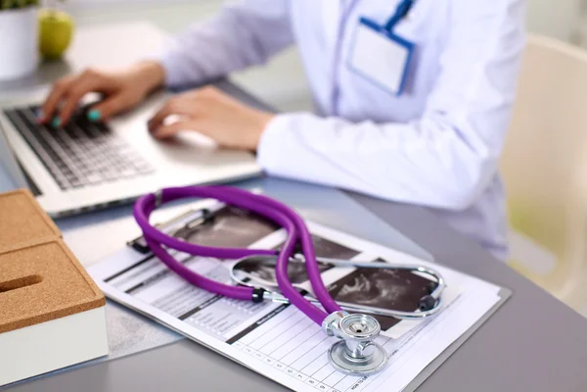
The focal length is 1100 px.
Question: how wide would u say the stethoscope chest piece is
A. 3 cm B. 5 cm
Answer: B

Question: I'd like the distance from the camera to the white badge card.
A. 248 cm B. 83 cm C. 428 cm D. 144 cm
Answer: D

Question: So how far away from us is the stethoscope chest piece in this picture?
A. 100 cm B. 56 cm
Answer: A

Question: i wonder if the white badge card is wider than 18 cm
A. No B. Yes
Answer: A

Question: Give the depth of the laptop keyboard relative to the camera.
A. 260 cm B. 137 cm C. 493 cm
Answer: B

